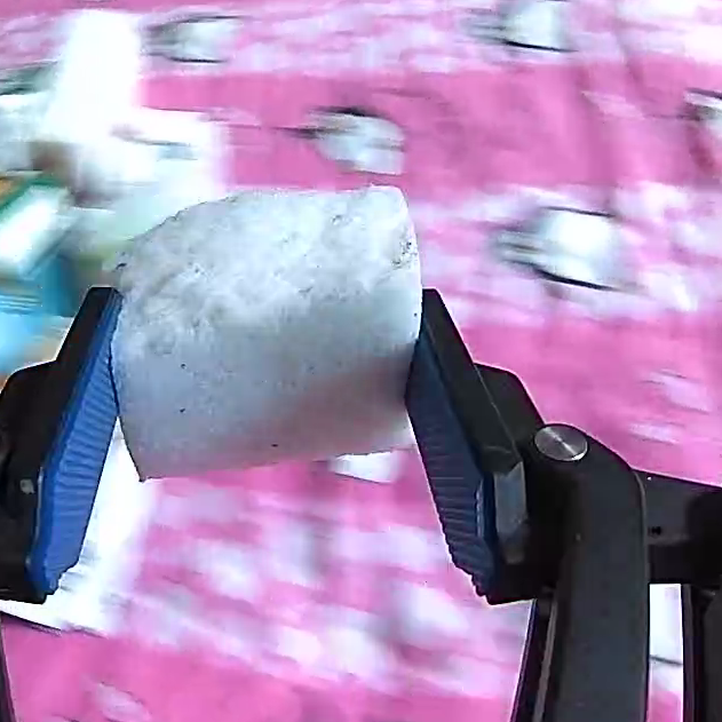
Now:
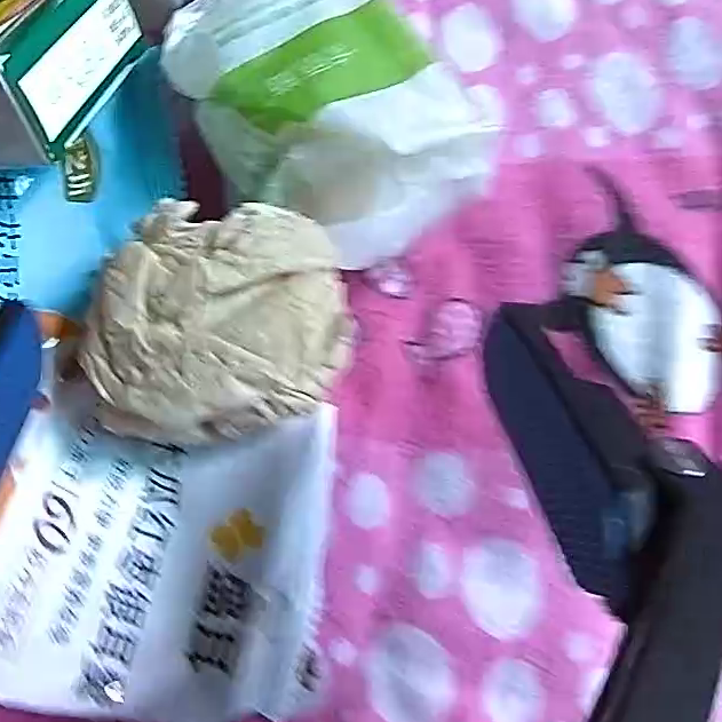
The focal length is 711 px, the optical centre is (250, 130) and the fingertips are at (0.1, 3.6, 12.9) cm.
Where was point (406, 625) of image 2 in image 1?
[177, 586]
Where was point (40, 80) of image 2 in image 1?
[9, 241]
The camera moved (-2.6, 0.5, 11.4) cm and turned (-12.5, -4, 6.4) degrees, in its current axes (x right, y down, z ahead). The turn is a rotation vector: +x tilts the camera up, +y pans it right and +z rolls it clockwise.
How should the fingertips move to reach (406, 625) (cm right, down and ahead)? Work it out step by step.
Same point in image 1: (177, 586)
Lens distortion: noticeable, but triangulation still works here
With the camera's turn undone = (177, 586) rotated by (12.5, 4, -6.4) degrees = (270, 393)
Disparity in y = 393 - 625 = -232 px
Pixels from centre = 393 - 130 = 263 px
Depth = (focal length × move down - pixels from centre × move ahead) / disparity = (711 × 0.5 - 263 × 11.4) / (-232) = (355.5 - 2998.2) / (-232) = -2642.7 / (-232) = 11.4 cm
Right of the camera ≈ 3.1 cm
Down from the camera ≈ 9.9 cm
From the fingertips = (right, down, depth) - fingertips = (3.1, 9.9, 11.4) - (0.1, 3.6, 12.9) = (3.0, 6.3, -1.5) cm
Between the fingers? no
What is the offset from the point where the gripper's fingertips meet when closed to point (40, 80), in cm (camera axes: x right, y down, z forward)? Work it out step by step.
Same point in image 1: (9, 241)
Lens distortion: too large to triangulate
Depth by eye ≈ 15.2 cm
Right of the camera = (x - centre x) × depth / focal length = (40 - 250) × 15.2 / 711 = -4.5 cm
Down from the camera = (y - centre y) × depth / focal length = (80 - 130) × 15.2 / 711 = -1.1 cm
From the fingertips = (right, down, depth) - fingertips = (-4.5, -1.1, 15.2) - (0.1, 3.6, 12.9) = (-4.6, -4.7, 2.3) cm
Between the fingers? no
